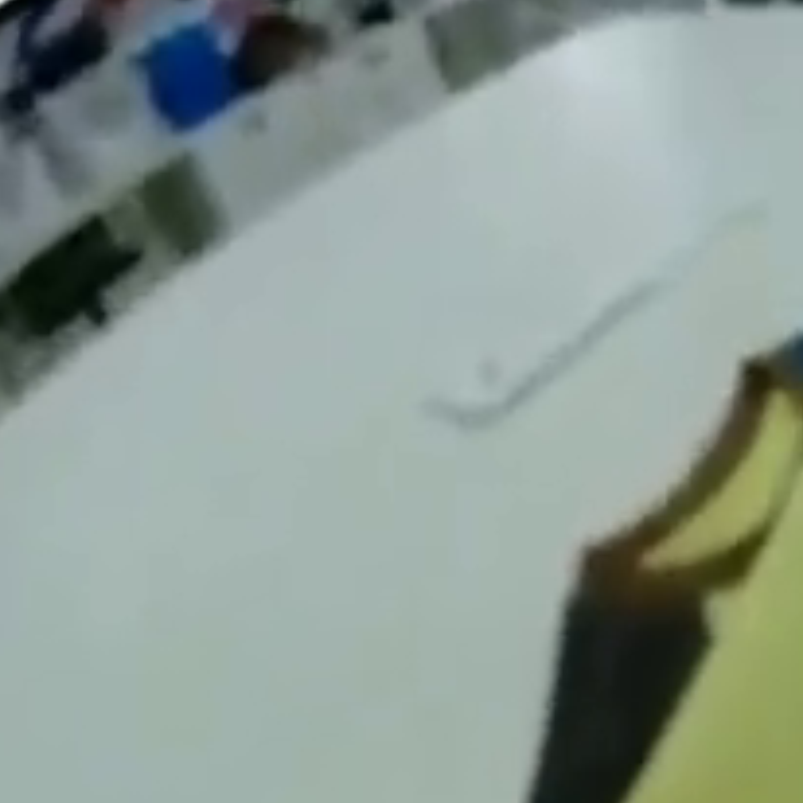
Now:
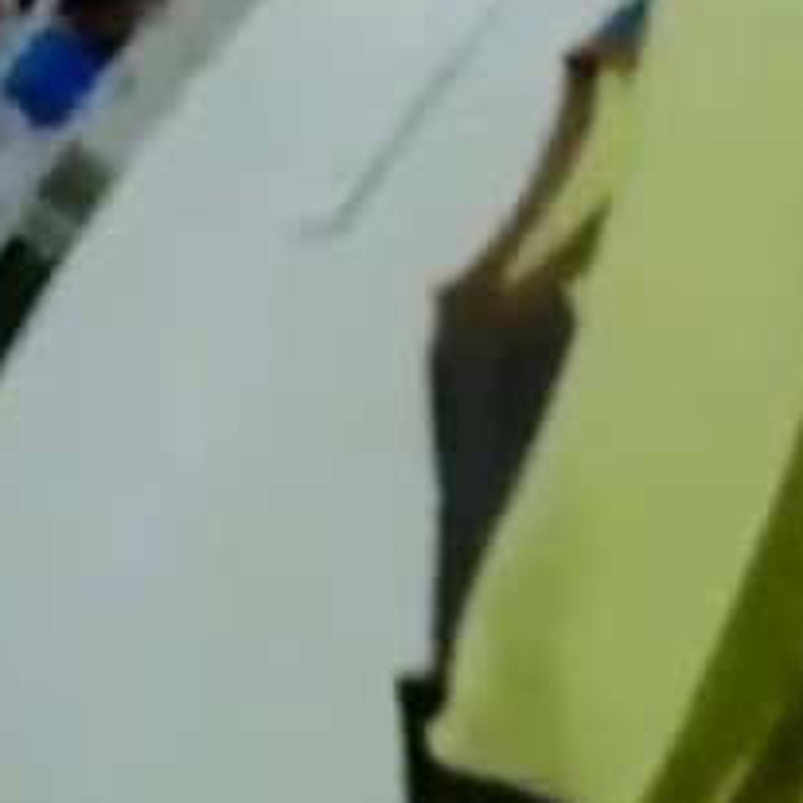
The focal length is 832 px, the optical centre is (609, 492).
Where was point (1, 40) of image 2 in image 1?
[151, 15]
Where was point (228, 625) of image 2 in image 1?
[292, 761]
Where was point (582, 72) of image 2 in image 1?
[757, 382]
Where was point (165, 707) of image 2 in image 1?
out of view
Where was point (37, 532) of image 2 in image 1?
[76, 557]
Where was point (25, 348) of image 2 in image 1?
[90, 359]
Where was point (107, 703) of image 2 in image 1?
[128, 770]
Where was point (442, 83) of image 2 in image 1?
[611, 322]
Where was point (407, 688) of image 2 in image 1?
out of view
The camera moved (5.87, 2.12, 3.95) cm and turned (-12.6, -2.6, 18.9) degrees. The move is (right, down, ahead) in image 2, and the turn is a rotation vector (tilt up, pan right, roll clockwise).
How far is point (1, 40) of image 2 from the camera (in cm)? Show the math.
Match in image 1: (151, 15)
Lens distortion: too large to triangulate
Estimated depth ≈ 371.7 cm
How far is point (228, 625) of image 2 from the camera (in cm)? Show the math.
Match in image 1: (292, 761)
Lens distortion: too large to triangulate
Estimated depth ≈ 27.5 cm
